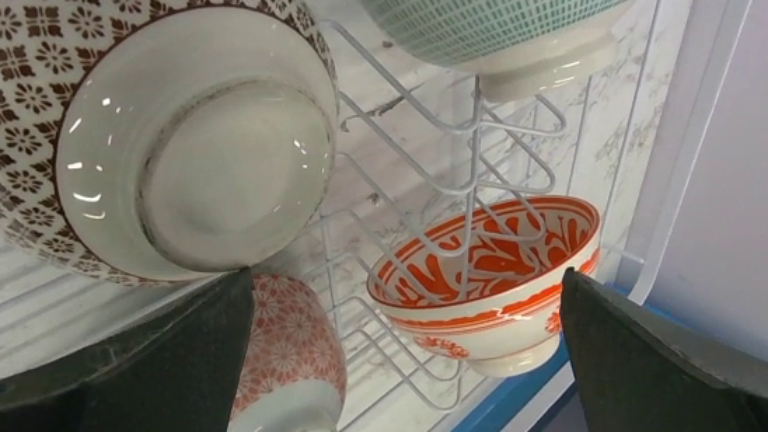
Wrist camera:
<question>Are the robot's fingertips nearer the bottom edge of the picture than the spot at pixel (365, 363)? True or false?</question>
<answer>false</answer>
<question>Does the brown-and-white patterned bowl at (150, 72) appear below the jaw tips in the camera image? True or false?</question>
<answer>false</answer>
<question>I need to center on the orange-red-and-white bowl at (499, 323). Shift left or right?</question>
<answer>right</answer>
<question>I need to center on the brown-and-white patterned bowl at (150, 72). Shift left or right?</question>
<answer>left</answer>
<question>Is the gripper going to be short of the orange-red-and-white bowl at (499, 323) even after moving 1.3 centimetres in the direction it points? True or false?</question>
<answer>true</answer>
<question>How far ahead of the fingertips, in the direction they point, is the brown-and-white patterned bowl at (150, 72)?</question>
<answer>1.2 centimetres</answer>
